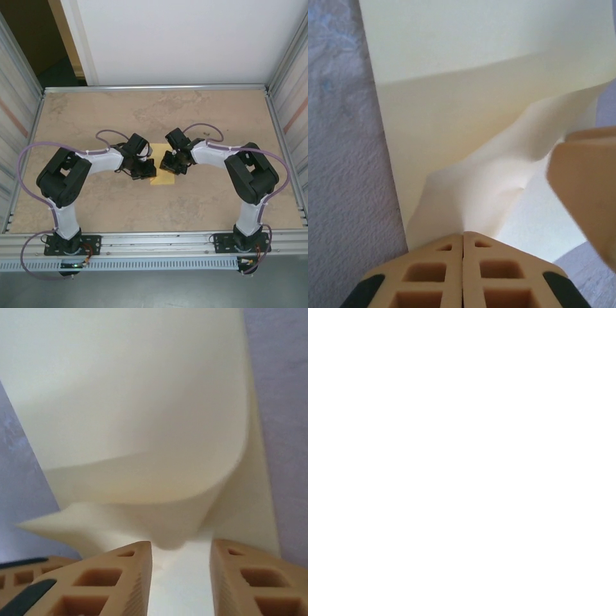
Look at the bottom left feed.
**how far left or right do the fingers have to go to be in line with the sheet located at (137, 417)
Answer in mm.**
16 to the left

**What vertical jog, in the tool frame, puts the fingertips in line with the sheet located at (137, 417)? Answer in mm.**
47 up

**How far from the camera would you say the sheet located at (137, 417) is? Answer in mm. Digits only.**
87

